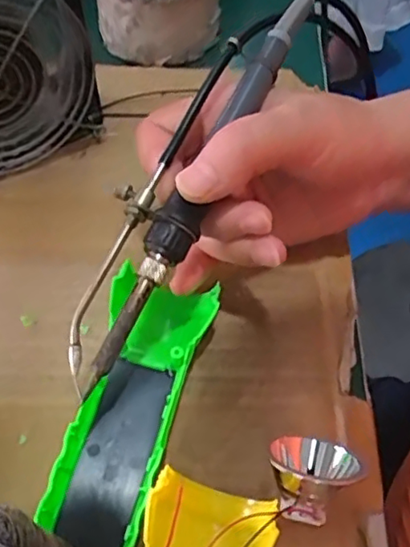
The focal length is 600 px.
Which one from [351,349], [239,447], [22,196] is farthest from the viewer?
[22,196]

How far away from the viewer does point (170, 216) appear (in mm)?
258

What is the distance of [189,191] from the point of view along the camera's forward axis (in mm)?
253

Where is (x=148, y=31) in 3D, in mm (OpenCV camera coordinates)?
(-37, -158, 412)

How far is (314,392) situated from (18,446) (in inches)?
5.65

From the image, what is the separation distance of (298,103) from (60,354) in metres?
0.164

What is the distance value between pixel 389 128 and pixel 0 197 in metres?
0.223

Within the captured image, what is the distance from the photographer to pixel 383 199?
321mm

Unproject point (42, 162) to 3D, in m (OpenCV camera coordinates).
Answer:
(-0.098, -0.067, 0.373)

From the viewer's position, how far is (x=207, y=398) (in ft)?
0.953

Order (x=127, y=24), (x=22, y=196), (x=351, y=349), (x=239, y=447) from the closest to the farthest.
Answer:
1. (x=239, y=447)
2. (x=351, y=349)
3. (x=22, y=196)
4. (x=127, y=24)

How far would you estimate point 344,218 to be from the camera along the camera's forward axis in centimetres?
31.6

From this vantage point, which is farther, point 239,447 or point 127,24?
point 127,24

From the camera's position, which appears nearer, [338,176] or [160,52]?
[338,176]

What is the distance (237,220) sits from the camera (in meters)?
0.268

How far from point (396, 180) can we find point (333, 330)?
0.277ft

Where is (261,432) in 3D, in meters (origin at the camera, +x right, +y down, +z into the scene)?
(0.027, 0.075, 0.280)

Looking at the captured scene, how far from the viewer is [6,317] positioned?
1.039 feet

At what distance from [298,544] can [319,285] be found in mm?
138

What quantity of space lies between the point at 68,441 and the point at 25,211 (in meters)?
0.158

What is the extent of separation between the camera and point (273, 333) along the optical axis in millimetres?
312

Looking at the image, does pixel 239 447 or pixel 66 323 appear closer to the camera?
pixel 239 447

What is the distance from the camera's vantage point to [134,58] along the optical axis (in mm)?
434
